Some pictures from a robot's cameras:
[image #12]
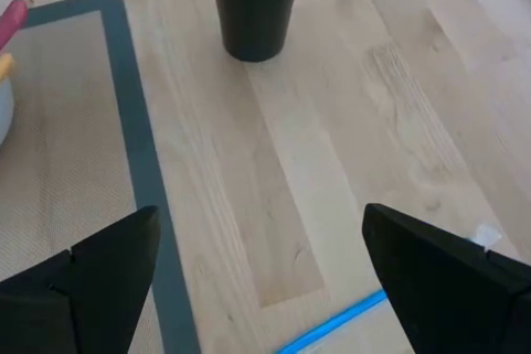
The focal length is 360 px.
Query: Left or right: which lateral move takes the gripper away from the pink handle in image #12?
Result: right
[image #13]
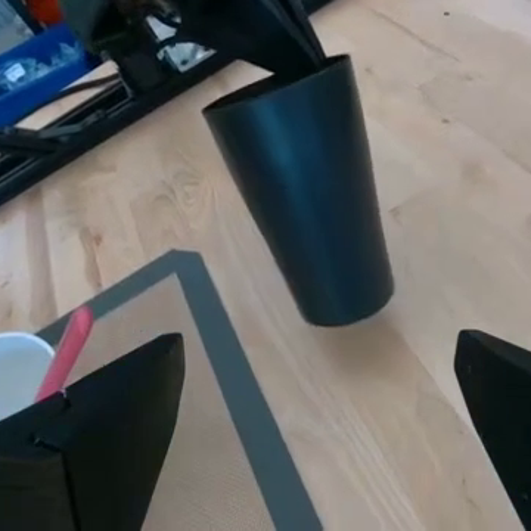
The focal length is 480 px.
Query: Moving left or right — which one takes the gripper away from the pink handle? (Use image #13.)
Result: right
